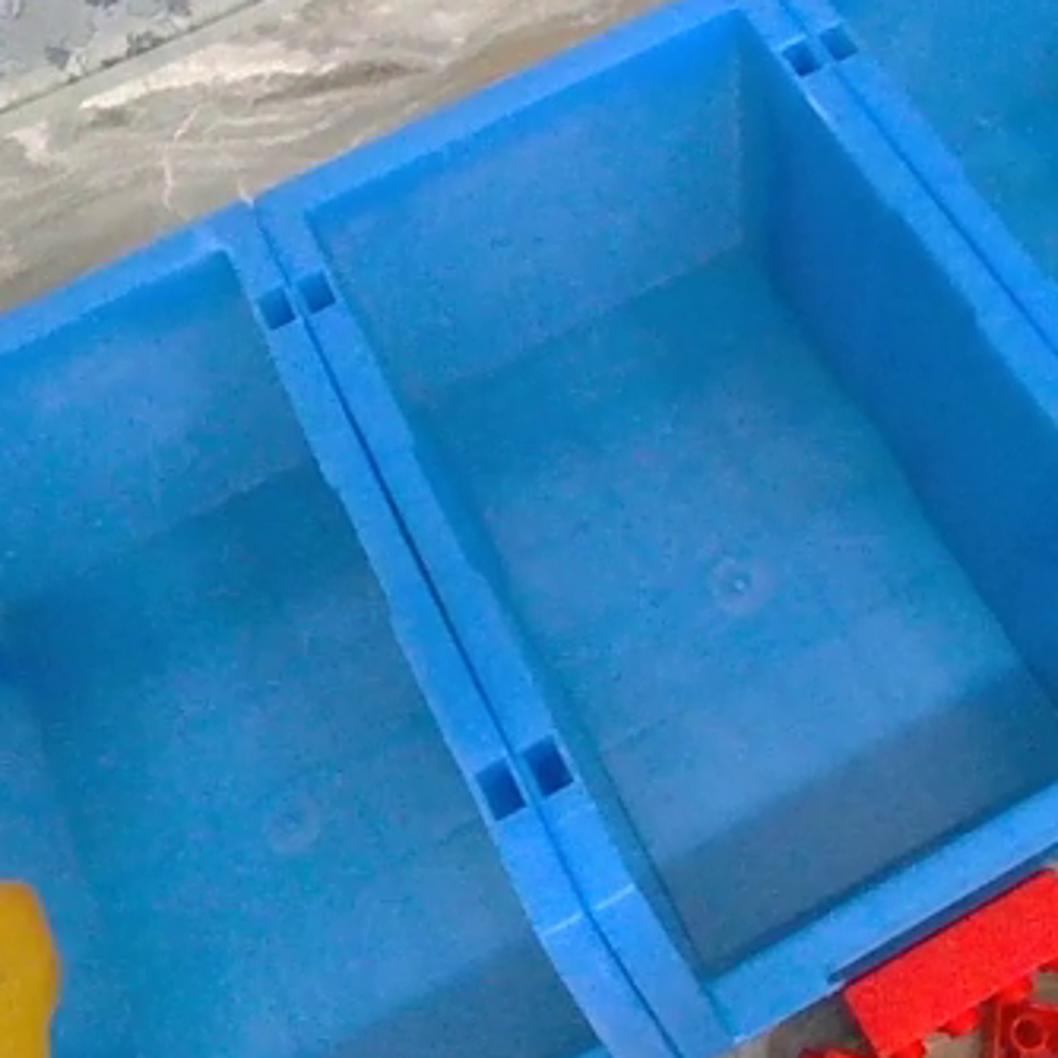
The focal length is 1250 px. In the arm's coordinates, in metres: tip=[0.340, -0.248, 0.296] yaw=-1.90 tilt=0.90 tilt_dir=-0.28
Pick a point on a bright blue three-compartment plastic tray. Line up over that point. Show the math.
Bright blue three-compartment plastic tray: at (264, 619)
Going straight down, the gripper lands at: (728, 1042)
Offset right in the picture ~ -0.145 m
Offset up in the picture ~ 0.125 m
Picture right, in the arm's axes = (cos(yaw), sin(yaw)) = (cos(-1.90), sin(-1.90)) = (-0.323, -0.946)
Picture up, in the arm's axes = (-sin(yaw), cos(yaw)) = (0.946, -0.323)
Move = offset right * picture right + offset up * picture up = -0.145 * (-0.323, -0.946) + 0.125 * (0.946, -0.323) = (0.165, 0.097) m
Goal = tip + move = (0.340, -0.248) + (0.165, 0.097) = (0.505, -0.151) m
Length of the move = sqrt(0.165**2 + 0.097**2) = 0.191 m
Lined up before the move (within 0.02 m)? 0.191 >= 0.02, so no
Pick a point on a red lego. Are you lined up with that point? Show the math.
Red lego: at (926, 993)
Going straight down, the gripper lands at: (728, 1042)
Offset right in the picture ~ 0.050 m
Offset up in the picture ~ 0.013 m
Picture right, in the arm's axes = (cos(yaw), sin(yaw)) = (cos(-1.90), sin(-1.90)) = (-0.323, -0.946)
Picture up, in the arm's axes = (-sin(yaw), cos(yaw)) = (0.946, -0.323)
Move = offset right * picture right + offset up * picture up = 0.050 * (-0.323, -0.946) + 0.013 * (0.946, -0.323) = (-0.004, -0.051) m
Goal = tip + move = (0.340, -0.248) + (-0.004, -0.051) = (0.336, -0.299) m
Length of the move = sqrt((-0.004)**2 + (-0.051)**2) = 0.051 m
Lined up (within 0.02 m)? 0.051 >= 0.02, so no
